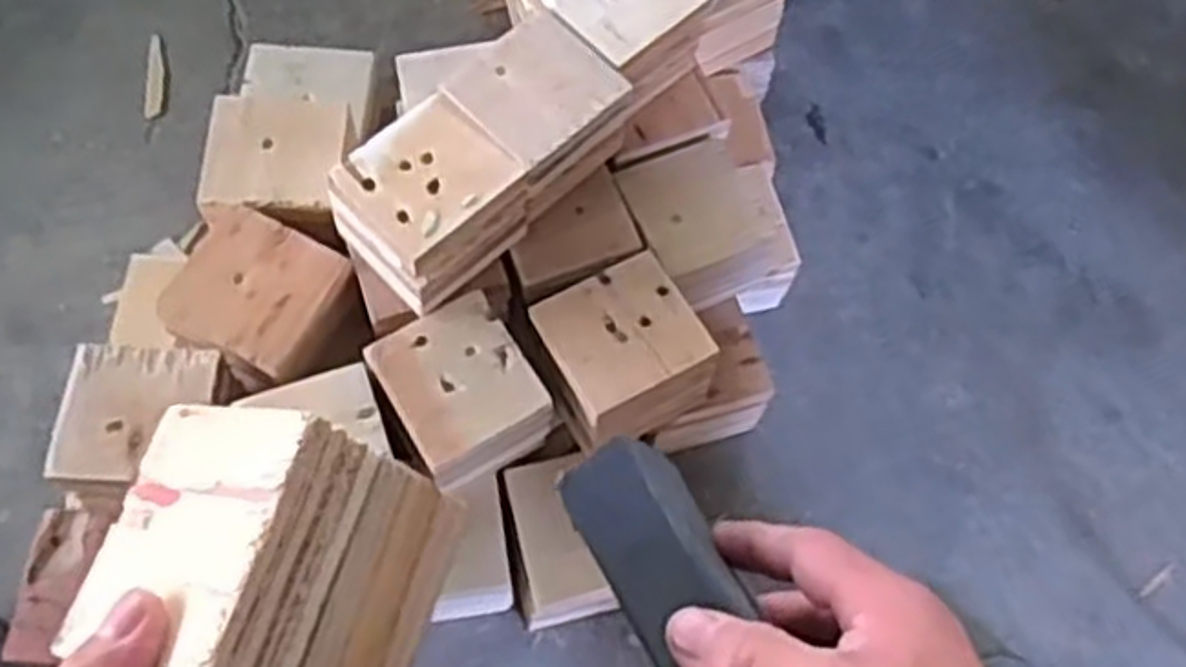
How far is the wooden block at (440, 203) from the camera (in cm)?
71.9
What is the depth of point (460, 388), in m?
0.705
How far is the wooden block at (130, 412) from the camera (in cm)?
68.5
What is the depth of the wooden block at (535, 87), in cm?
72.2
